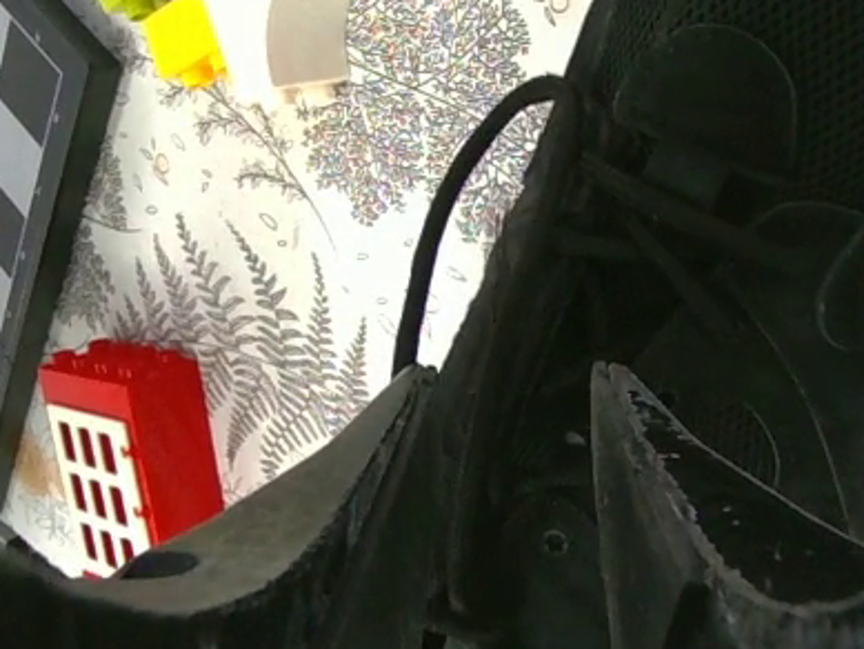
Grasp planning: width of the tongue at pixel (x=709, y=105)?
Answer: 2.4 cm
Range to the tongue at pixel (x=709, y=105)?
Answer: 15.3 cm, roughly.
